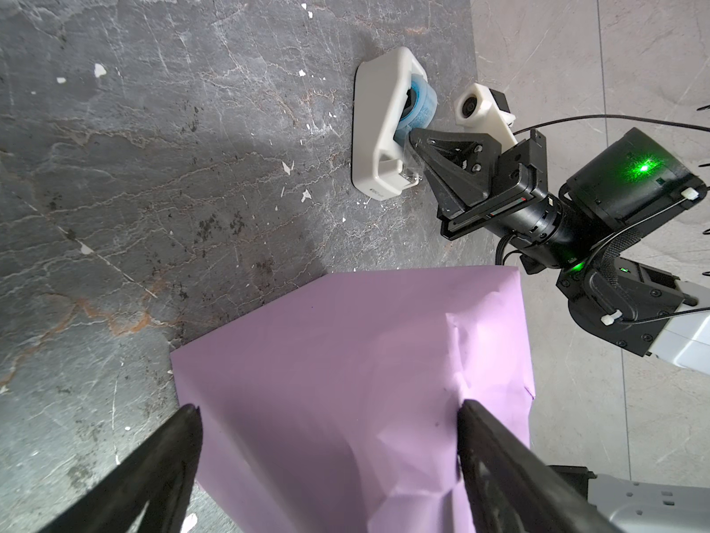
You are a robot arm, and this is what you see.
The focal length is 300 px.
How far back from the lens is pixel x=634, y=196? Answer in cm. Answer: 25.6 cm.
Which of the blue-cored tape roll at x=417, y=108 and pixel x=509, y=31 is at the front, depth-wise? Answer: The blue-cored tape roll at x=417, y=108.
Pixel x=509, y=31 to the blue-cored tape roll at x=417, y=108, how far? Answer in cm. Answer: 50.7 cm.
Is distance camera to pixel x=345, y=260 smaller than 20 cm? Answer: No.
